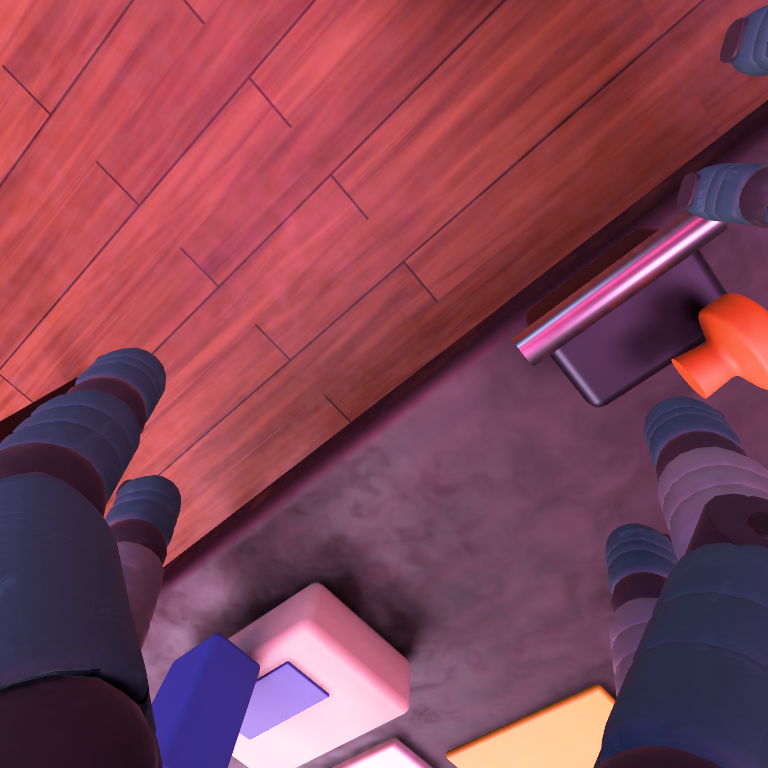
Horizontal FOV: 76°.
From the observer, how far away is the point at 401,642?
1.468ft

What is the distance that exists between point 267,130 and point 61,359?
31.05 inches

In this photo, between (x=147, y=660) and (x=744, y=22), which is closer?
(x=744, y=22)

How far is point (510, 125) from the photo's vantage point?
98.0cm

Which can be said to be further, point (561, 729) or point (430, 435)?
point (561, 729)

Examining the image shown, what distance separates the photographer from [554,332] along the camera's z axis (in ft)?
0.836

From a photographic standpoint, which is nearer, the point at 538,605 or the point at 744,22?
the point at 744,22

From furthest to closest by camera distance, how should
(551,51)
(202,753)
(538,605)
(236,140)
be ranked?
(236,140) > (551,51) > (538,605) > (202,753)

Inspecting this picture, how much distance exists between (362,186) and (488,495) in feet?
2.782

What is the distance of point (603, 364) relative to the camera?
26.9cm

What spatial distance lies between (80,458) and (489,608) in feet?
1.370

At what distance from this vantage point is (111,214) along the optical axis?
1.105m

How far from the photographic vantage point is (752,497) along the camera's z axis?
74 mm

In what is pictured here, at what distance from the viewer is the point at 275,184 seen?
3.461ft

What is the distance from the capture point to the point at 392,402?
367 mm

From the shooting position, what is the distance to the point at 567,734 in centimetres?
46.8

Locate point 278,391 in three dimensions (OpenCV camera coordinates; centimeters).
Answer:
(-27.0, 1.9, 124.8)

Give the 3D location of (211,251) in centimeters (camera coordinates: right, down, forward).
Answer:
(-39.7, -30.5, 112.1)

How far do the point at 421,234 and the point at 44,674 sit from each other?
3.590 feet

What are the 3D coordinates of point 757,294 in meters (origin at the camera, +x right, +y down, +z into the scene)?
(0.235, -0.056, 0.307)

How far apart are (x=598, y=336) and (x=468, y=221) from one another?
33.86 inches

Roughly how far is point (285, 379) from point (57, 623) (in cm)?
120.8

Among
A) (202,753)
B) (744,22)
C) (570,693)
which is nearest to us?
(744,22)
